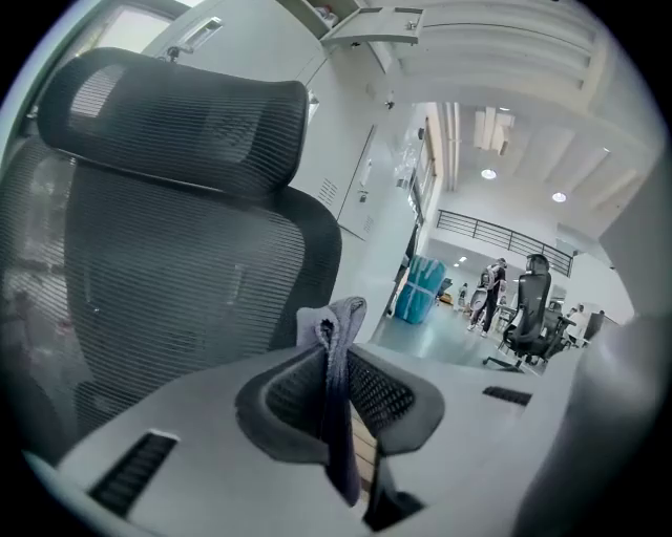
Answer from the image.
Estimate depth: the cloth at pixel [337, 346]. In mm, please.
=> 94 millimetres
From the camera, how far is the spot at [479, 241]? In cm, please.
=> 492.6 centimetres
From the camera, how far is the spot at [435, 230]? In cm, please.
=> 594.8 centimetres
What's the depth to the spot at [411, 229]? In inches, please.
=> 44.1 inches
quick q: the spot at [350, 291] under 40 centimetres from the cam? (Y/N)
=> N
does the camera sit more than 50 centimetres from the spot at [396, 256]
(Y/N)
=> Y
